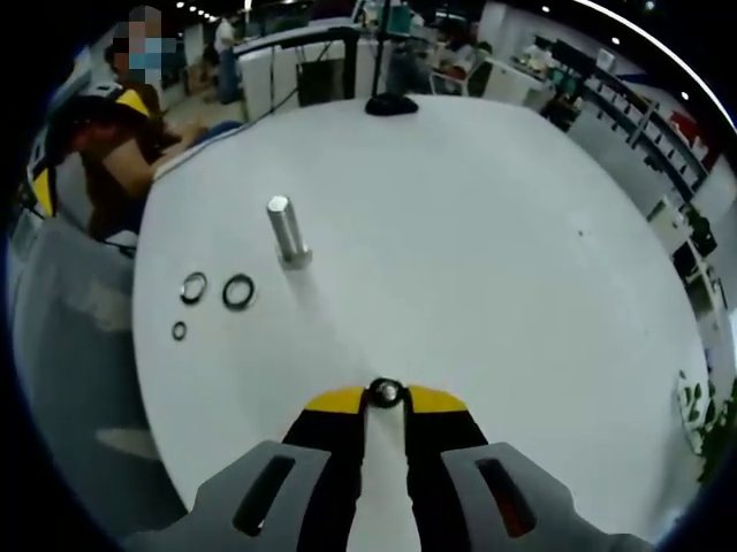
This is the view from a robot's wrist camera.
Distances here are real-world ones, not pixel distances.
point-to-point distance point (260,383)–point (435,178) - 0.292 m
closer to camera (point (548,255) vs point (493,442)) - Point (493,442)
point (548,255) / point (347,331) distance - 0.250 m
